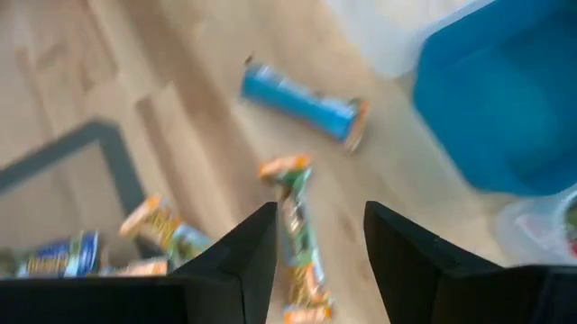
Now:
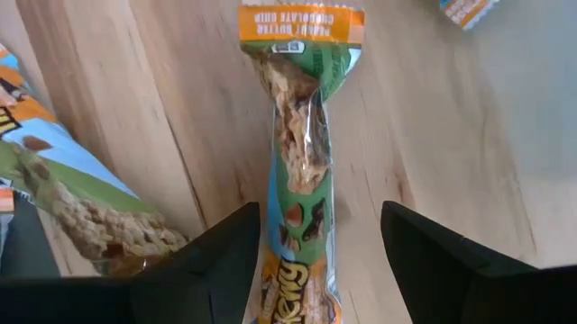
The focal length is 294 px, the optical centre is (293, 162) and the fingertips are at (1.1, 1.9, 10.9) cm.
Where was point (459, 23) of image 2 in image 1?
[349, 149]
